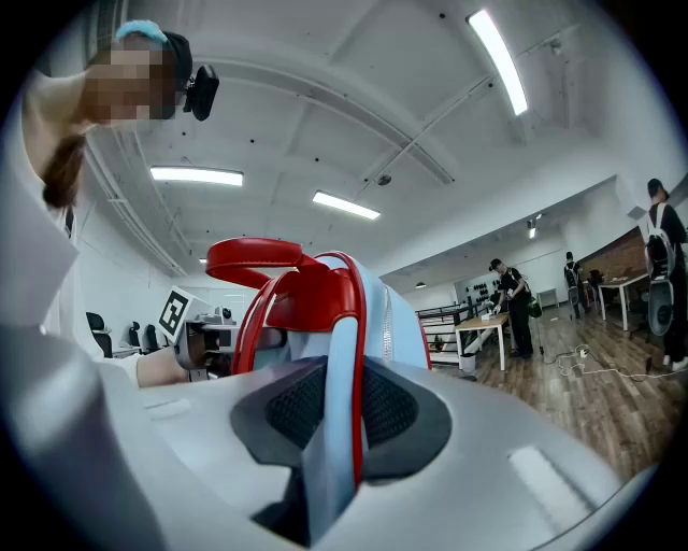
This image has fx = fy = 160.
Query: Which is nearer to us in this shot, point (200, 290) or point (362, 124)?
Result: Point (362, 124).
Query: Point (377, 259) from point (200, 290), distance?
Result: Around 5.85 metres.
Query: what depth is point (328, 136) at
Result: Around 1.99 metres.
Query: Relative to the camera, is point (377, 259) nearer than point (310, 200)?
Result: No.
